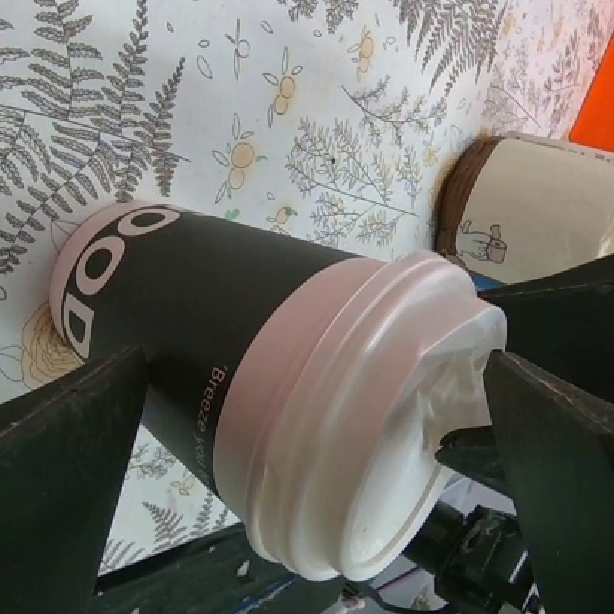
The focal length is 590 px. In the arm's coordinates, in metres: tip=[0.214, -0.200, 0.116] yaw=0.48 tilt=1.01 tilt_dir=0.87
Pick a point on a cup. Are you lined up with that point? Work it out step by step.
Cup: at (228, 331)
Going straight down, the gripper lands at: (315, 363)
Offset right in the picture ≈ -0.017 m
Offset up in the picture ≈ 0.015 m
Picture right, in the arm's axes = (cos(yaw), sin(yaw)) = (cos(0.48), sin(0.48)) = (0.887, 0.462)
Picture up, in the arm's axes = (-sin(yaw), cos(yaw)) = (-0.462, 0.887)
Move = offset right * picture right + offset up * picture up = -0.017 * (0.887, 0.462) + 0.015 * (-0.462, 0.887) = (-0.022, 0.005) m
Target = tip + move = (0.214, -0.200) + (-0.022, 0.005) = (0.192, -0.195) m
Length of the move = sqrt((-0.022)^2 + 0.005^2) = 0.023 m
Lined up (within 0.02 m)? 0.023 >= 0.02, so no
